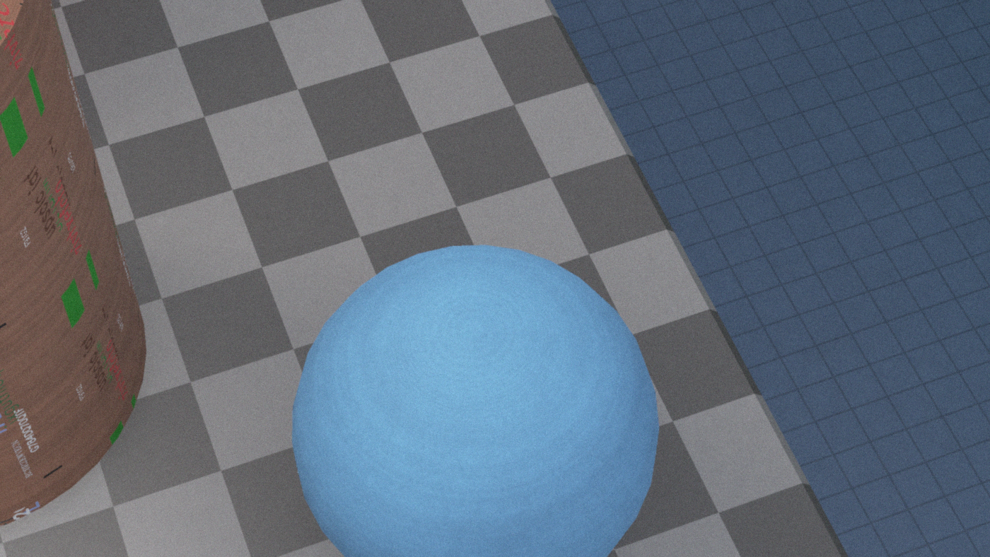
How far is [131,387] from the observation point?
0.386 meters

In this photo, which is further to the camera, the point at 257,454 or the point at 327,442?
the point at 257,454

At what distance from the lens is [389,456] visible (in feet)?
1.068

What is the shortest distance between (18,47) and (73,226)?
0.152 feet

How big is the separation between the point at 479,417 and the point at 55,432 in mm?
90

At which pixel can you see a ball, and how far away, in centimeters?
(475,413), 32.3 centimeters

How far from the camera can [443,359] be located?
326 millimetres

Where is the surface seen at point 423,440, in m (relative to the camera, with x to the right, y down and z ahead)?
(-0.012, 0.027, 0.324)

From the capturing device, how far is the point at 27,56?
30.3 cm

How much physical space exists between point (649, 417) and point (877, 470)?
2.655 feet

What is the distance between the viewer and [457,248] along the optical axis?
351 mm

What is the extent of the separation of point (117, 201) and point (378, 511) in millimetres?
129

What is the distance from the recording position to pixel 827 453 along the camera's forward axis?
113.1 cm

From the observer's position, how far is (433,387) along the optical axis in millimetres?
324

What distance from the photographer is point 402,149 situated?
0.435 m

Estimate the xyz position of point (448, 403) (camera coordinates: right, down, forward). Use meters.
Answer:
(-0.008, 0.021, 0.323)

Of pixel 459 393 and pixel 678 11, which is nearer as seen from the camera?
pixel 459 393

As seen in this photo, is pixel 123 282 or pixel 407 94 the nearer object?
pixel 123 282
